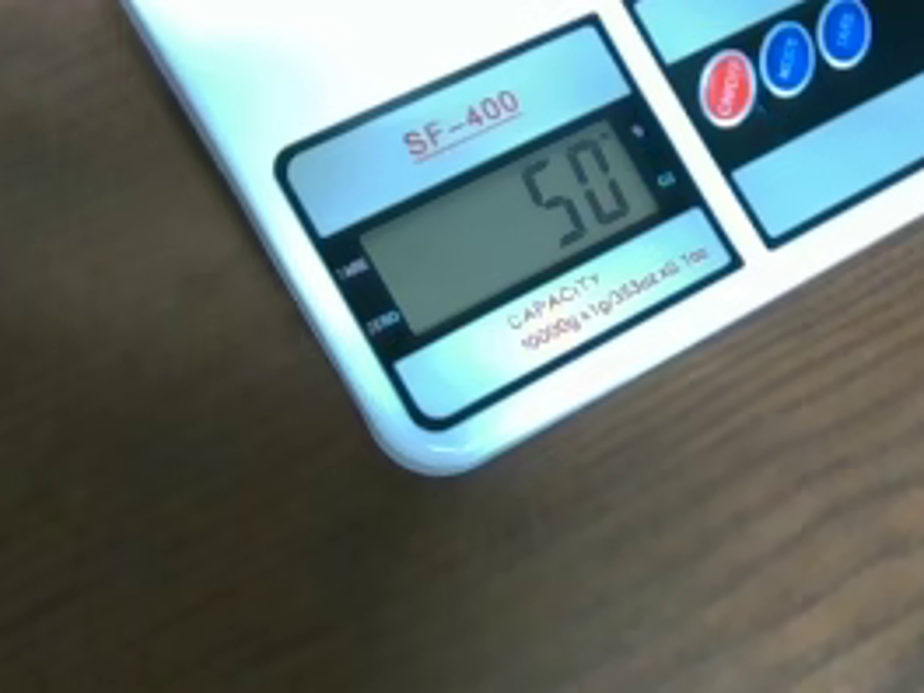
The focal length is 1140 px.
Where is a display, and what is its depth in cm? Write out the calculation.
Position in the image: (565, 197)
Opposite edges: (387, 285), (631, 163)
Span in the image = √((631 − 387)² + (285 − 163)²) = 273 px
True span ≈ 5.0 cm
Depth = focal length × true span / span in the image = 1140 × 5.0 / 273 = 20.9 cm
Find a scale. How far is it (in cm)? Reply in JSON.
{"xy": [589, 61], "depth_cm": 21.0}
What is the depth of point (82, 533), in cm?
19.1
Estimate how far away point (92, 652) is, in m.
0.186
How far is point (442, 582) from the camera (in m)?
0.199
